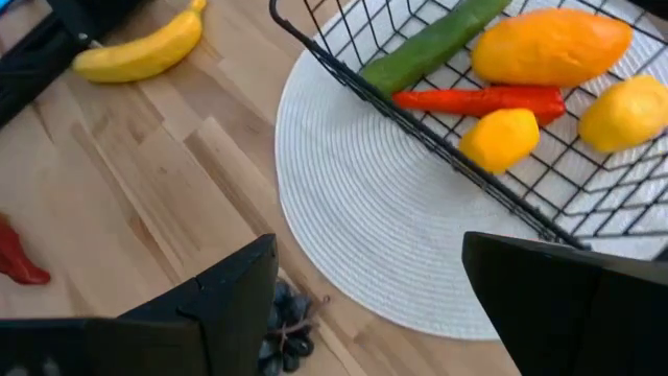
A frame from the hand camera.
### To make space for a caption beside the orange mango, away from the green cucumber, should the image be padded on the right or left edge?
right

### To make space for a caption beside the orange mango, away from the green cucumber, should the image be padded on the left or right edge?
right

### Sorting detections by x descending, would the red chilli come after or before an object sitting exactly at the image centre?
before

